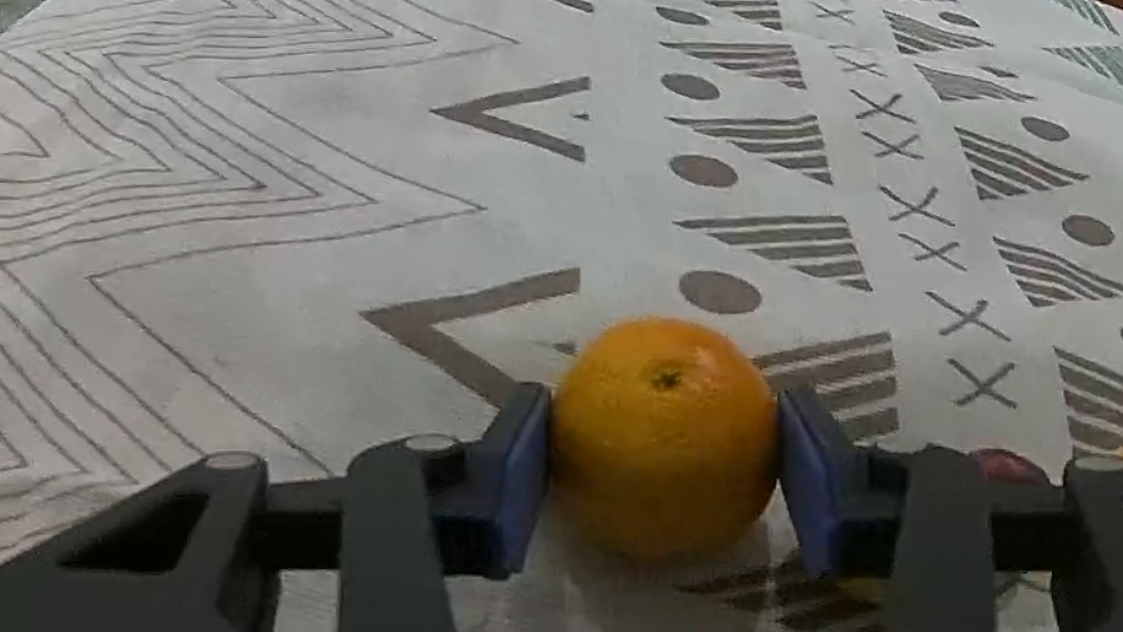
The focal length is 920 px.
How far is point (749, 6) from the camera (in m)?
0.338
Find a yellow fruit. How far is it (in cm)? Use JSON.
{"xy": [662, 419], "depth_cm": 13.0}
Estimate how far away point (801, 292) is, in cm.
21.3
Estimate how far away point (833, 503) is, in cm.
10.5
